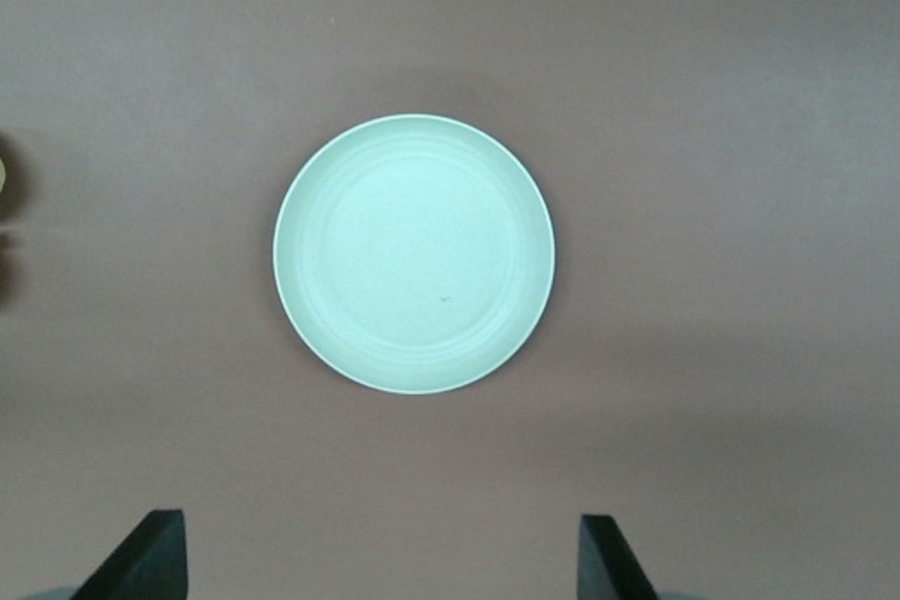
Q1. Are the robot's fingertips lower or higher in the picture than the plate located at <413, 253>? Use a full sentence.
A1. The robot's fingertips are lower in the picture.

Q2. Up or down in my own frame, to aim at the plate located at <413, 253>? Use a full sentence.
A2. To face the plate located at <413, 253> head-on, the arm should shift in its camera frame up.

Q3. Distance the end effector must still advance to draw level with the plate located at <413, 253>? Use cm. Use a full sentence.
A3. Along the tool axis, the plate located at <413, 253> sits beyond the tool tip by 40.0 centimetres.

